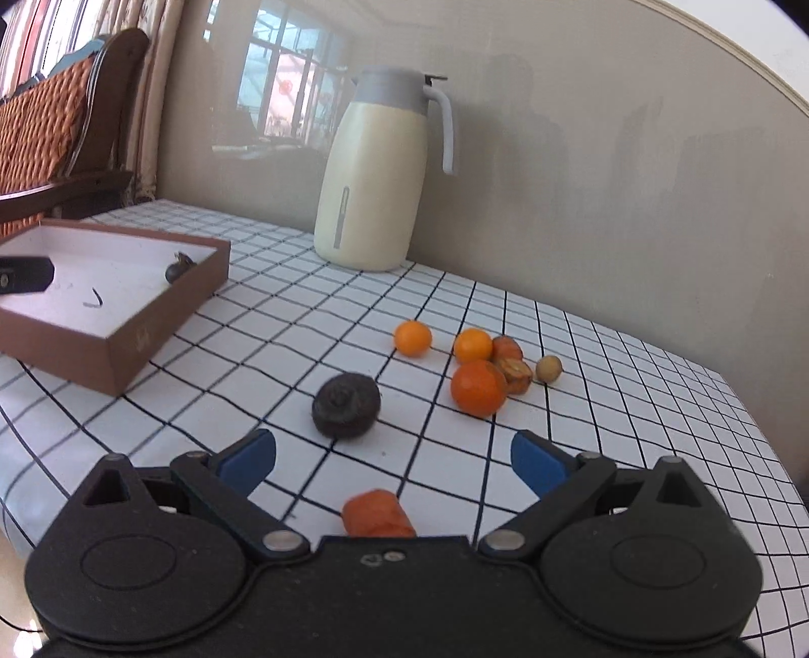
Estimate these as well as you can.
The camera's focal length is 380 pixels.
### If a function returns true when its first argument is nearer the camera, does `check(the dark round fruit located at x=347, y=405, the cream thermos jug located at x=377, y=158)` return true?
yes

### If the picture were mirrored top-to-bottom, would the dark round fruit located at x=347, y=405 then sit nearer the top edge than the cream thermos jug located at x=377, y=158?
yes

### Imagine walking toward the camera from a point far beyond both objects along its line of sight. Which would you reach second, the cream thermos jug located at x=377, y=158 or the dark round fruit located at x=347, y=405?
the dark round fruit

